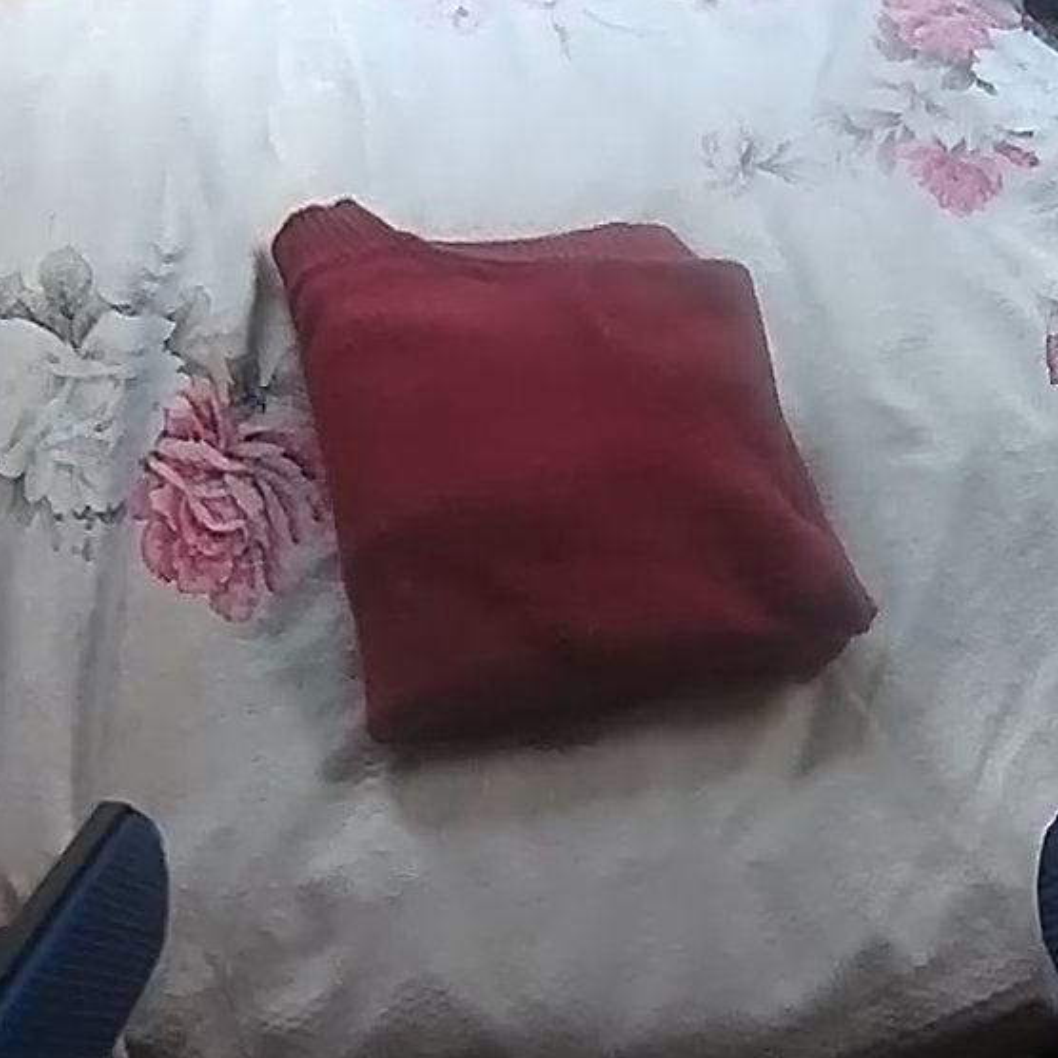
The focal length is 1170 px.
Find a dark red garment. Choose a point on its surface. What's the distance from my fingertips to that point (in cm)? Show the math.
Where the fingertips would meet: pixel (600, 793), depth ~ 13.1 cm
Dark red garment: pixel (575, 499), depth ~ 53.6 cm
Forward = object depth - fingertip depth = 53.6 - 13.1 = 40.5 cm
Right of the fingertips ~ -1.2 cm
Down from the fingertips ~ -3.0 cm
Total distance = sqrt(forward**2 + right**2 + down**2) = sqrt(40.5**2 + (-1.2)**2 + (-3.0)**2) = 40.6 cm
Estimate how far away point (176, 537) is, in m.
0.527
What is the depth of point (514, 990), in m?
0.443
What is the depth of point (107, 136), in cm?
71.9
